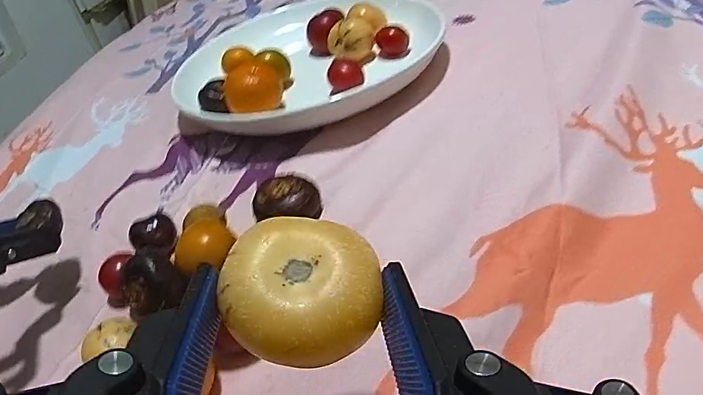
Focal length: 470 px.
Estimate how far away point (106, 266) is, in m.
0.261
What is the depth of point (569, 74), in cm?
31.3
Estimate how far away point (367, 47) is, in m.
0.405
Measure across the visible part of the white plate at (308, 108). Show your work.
True size ≈ 24.4 cm
Opposite edges: (176, 105), (445, 22)
Size in the image = √((445 - 176)² + (105 - 22)²) = 282 px
